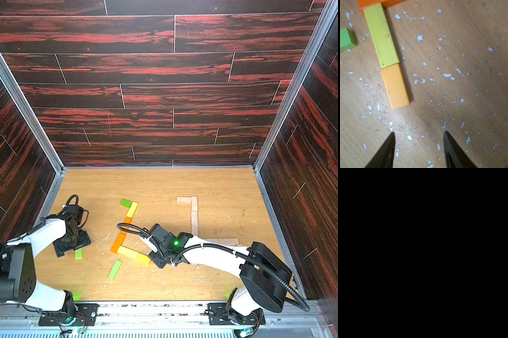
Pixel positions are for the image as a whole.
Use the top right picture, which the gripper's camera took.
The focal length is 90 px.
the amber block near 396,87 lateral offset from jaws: Left by 1.2 inches
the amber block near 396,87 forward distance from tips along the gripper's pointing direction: 2.4 inches
